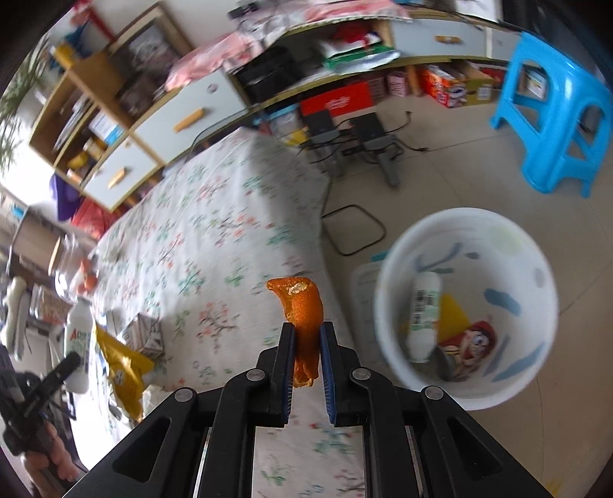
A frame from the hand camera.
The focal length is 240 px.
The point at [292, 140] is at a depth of thirty inches.
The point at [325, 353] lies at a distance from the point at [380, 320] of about five inches.
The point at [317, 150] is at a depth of twenty-five inches.
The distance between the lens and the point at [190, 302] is ten inches.
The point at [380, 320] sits eight inches from the camera.
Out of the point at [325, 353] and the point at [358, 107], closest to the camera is the point at [325, 353].
